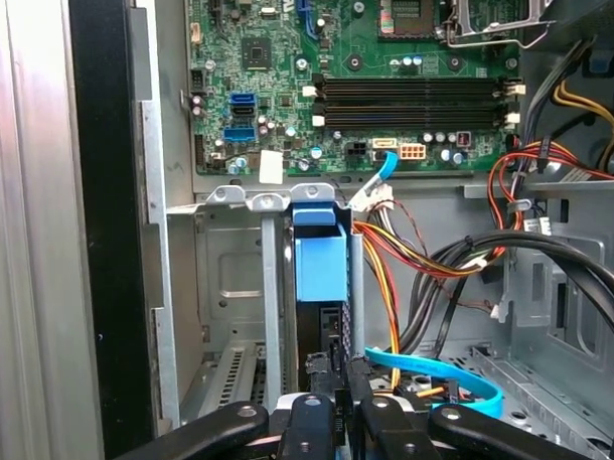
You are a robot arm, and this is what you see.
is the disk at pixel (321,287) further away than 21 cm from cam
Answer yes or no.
No.
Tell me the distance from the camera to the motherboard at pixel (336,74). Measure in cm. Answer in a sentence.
The motherboard at pixel (336,74) is at a depth of 29.5 cm.
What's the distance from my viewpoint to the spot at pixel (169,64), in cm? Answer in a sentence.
The distance between the camera and the spot at pixel (169,64) comes out to 25.0 cm.
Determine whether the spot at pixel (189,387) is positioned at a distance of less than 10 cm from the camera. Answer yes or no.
No.
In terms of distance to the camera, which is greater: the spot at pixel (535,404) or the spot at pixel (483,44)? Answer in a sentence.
Between the spot at pixel (483,44) and the spot at pixel (535,404), the one that lies farther from the camera is the spot at pixel (483,44).
